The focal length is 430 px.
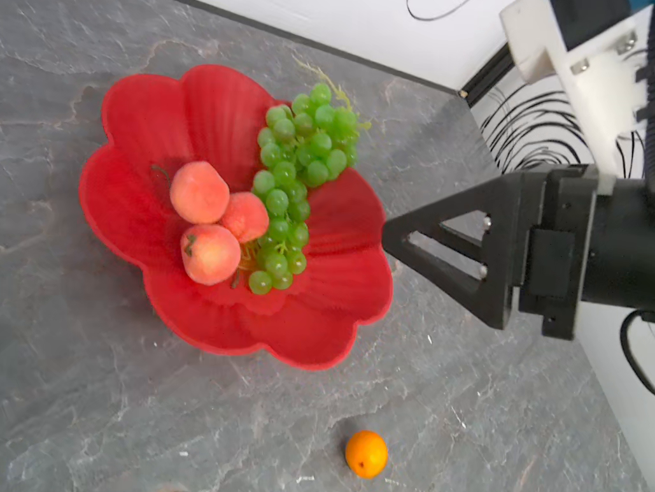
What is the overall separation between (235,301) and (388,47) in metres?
0.505

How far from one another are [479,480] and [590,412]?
276mm

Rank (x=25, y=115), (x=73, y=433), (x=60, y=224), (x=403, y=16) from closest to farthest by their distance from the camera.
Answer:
(x=73, y=433) < (x=60, y=224) < (x=25, y=115) < (x=403, y=16)

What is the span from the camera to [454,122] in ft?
2.402

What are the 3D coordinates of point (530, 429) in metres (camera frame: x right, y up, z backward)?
(0.241, -0.204, -0.477)

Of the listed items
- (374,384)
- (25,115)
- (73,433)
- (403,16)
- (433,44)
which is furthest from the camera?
(433,44)

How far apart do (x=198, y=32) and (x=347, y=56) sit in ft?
0.829

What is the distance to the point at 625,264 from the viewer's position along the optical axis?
183 mm

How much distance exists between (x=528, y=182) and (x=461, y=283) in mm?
56

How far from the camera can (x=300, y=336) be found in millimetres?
330

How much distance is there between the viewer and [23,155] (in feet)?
1.027

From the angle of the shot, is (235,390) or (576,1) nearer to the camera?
(576,1)

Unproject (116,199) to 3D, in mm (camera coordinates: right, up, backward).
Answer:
(-141, 27, -300)

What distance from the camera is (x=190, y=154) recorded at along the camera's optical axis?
0.380 meters

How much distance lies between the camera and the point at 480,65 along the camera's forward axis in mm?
793

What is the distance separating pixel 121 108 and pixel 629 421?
0.784 m

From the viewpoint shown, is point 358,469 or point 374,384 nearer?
point 358,469

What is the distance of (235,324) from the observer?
0.320 metres

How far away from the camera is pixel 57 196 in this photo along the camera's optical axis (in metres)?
0.311

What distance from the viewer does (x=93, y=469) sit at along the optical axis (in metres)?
0.244

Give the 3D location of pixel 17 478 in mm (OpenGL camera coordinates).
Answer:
(-165, -117, -225)

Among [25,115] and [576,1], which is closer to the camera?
[576,1]

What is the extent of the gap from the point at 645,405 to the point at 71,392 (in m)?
0.758
